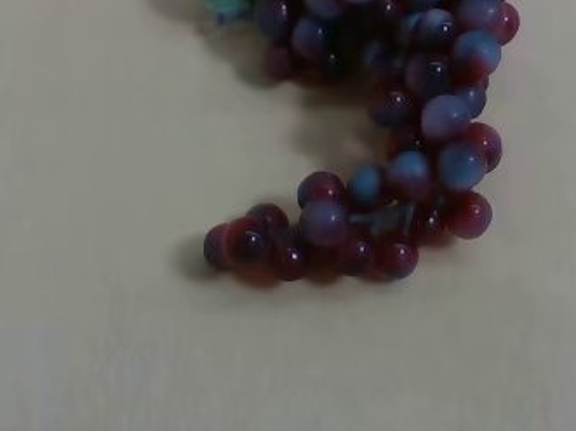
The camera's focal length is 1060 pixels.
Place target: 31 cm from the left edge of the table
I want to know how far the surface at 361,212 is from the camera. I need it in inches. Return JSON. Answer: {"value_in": 16.1}
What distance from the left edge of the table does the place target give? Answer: 31 cm
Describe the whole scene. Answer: A bunch of shiny purple, dark red and bluish grapes lies on a plain pale surface, curving down from the top and tapering off to the left. A bit of teal-green material shows at the top edge. The rest of the surface is empty, with soft shadows around the bunch.
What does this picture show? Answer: It shows a curved bunch of shiny purple and red grapes on a pale, plain surface.
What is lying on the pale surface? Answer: A bunch of grapes
